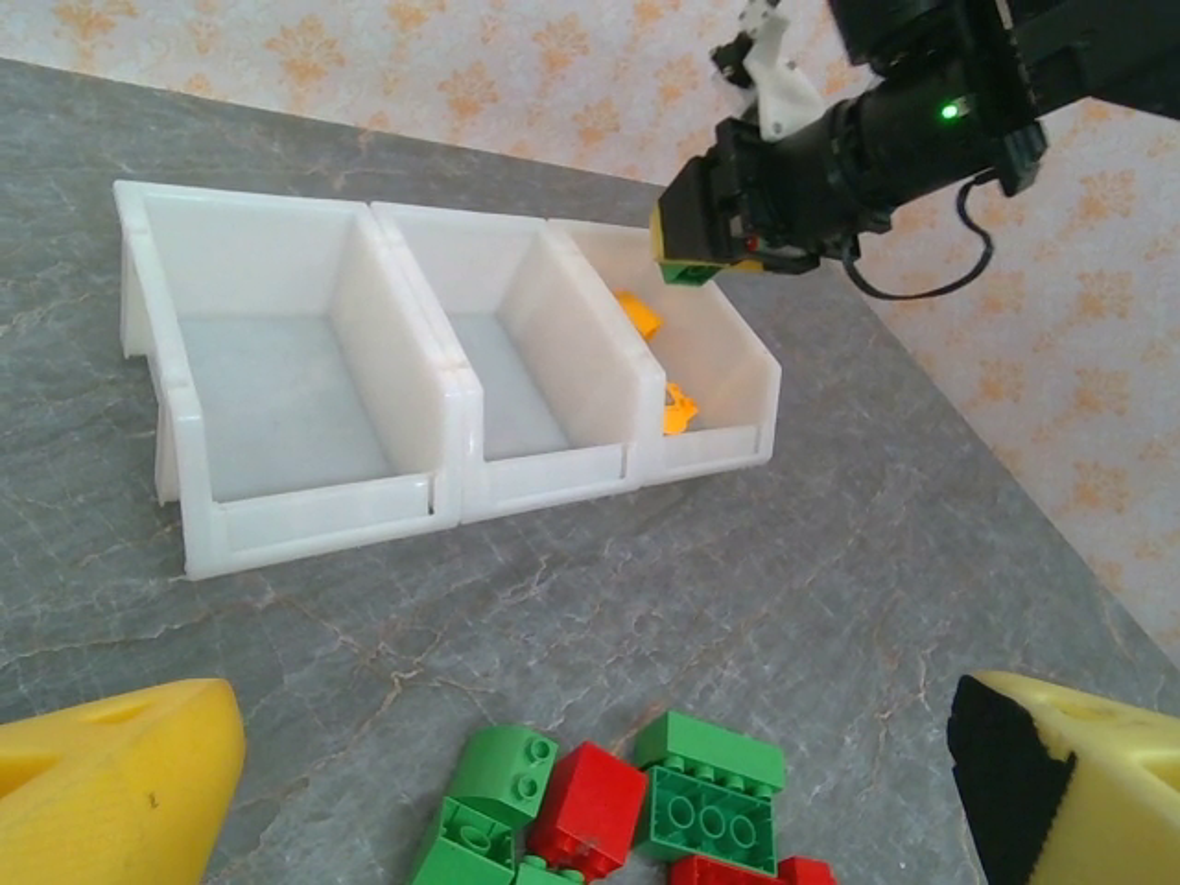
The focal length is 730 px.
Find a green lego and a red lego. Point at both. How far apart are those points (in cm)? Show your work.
Green lego: at (502, 775), depth: about 28.5 cm
Red lego: at (583, 830), depth: about 28.1 cm
Gap in the image plane: about 3.8 cm
Depth gap = 28.5 - 28.1 = 0.4 cm
Distance = sqrt(gap in the image plane^2 + depth gap^2) = sqrt(3.8^2 + 0.4^2) = 3.8 cm
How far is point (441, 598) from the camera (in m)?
0.355
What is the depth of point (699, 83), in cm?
74.8
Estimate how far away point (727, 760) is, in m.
0.330
